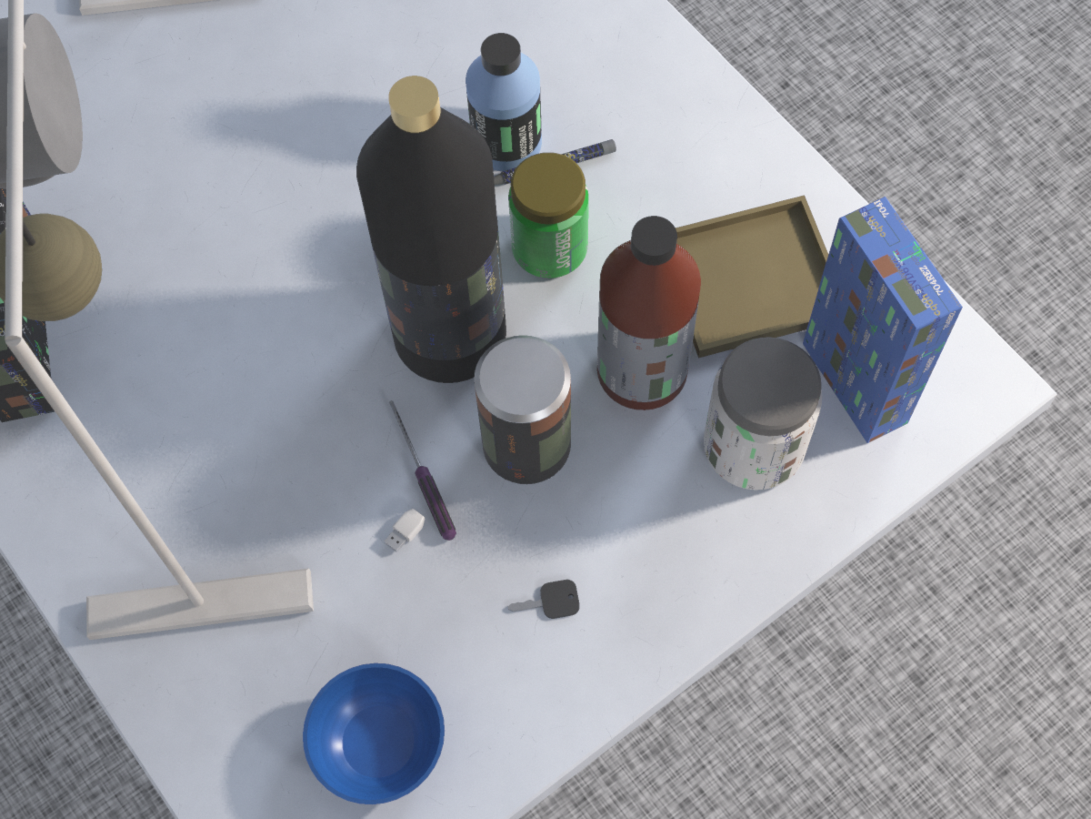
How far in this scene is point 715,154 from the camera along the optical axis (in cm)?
131.3

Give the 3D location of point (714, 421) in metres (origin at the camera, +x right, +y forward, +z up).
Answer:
(0.119, 1.137, -0.009)

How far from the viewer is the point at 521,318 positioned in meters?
1.25

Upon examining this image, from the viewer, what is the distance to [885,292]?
1.05 metres

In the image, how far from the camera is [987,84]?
7.892ft

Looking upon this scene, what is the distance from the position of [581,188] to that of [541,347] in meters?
0.15

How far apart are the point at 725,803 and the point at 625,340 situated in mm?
1021

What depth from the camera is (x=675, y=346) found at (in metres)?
1.13

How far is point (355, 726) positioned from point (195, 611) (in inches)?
5.58

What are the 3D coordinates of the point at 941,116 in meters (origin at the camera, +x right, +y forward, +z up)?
(0.584, 2.383, 0.431)

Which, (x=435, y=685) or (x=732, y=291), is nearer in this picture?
(x=435, y=685)

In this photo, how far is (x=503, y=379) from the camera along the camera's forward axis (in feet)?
3.60

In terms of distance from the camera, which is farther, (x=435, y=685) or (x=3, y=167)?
(x=435, y=685)

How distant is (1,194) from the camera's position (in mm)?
1202

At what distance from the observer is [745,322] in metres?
1.25

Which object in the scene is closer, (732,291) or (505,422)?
(505,422)

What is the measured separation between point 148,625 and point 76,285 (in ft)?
1.25
